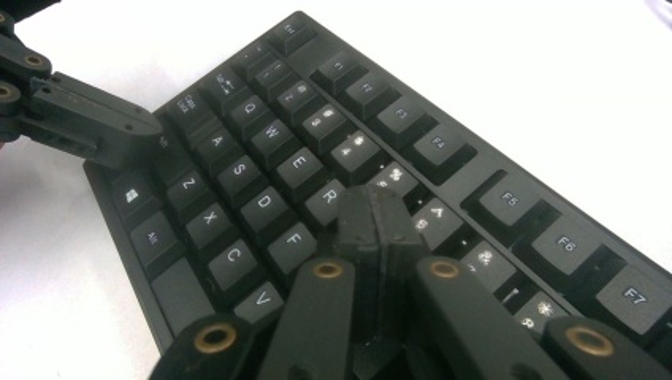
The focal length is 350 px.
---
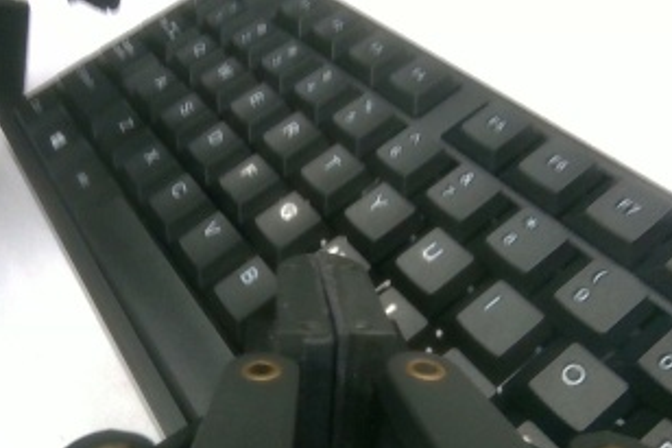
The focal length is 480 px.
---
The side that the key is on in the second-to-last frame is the left.
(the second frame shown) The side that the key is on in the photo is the right.
